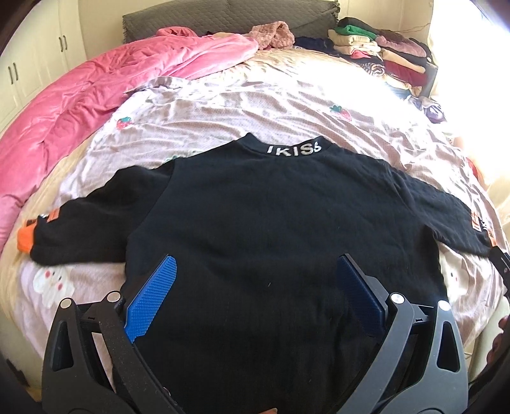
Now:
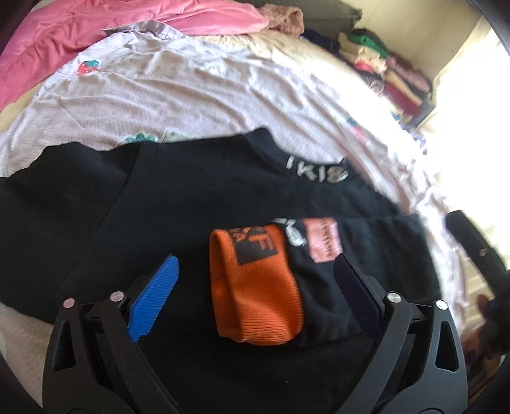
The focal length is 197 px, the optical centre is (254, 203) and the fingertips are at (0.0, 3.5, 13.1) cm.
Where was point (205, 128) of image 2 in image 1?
[214, 144]
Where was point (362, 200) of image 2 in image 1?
[341, 161]
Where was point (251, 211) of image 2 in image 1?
[244, 181]
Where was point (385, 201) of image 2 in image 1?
[367, 158]
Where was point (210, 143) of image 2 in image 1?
[215, 150]
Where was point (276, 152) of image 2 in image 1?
[259, 145]
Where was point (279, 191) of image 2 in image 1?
[263, 167]
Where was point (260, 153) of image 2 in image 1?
[247, 148]
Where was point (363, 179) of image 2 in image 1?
[340, 147]
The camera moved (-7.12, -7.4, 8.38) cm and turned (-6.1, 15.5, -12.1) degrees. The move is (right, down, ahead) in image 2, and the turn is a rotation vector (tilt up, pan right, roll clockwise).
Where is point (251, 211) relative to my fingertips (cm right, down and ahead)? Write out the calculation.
Match in image 1: (244, 181)
Lens distortion: small
Without the rotation = (244, 181) rotated by (6.1, -15.5, 12.1) degrees = (196, 150)
Parallax in y = 150 - 211 = -61 px
Pixels from centre = 150 - 203 = -53 px
Depth = (focal length * move down - pixels from centre * move ahead) / parallax = (197 * (-7.4) - (-53) * 8.38) / (-61) = (-1457.8 - (-444.14)) / (-61) = -1013.66 / (-61) = 16.6 cm
Right of the camera = (x - centre x) * depth / focal length = (251 - 254) * 16.6 / 197 = -0.3 cm
Down from the camera = (y - centre y) * depth / focal length = (211 - 203) * 16.6 / 197 = 0.7 cm
Offset = (right, down, depth) - fingertips = (-0.3, 0.7, 16.6) - (0.0, 3.5, 13.1) = (-0.3, -2.8, 3.5) cm
Between the fingers? no
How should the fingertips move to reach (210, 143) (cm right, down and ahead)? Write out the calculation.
Match in image 1: (215, 150)
Lens distortion: small
Without the rotation = (215, 150) rotated by (6.1, -15.5, 12.1) degrees = (169, 107)
Parallax in x = 169 - 210 = -41 px
Pixels from centre = 169 - 254 = -85 px
Depth = (focal length * move right - pixels from centre * move ahead) / parallax = (197 * (-7.12) - (-85) * 8.38) / (-41) = (-1402.64 - (-712.3)) / (-41) = -690.34 / (-41) = 16.8 cm
Right of the camera ~ -4.0 cm
Down from the camera ~ -5.4 cm
Offset = (right, down, depth) - fingertips = (-4.0, -5.4, 16.8) - (0.0, 3.5, 13.1) = (-4.0, -8.9, 3.7) cm
Between the fingers? no
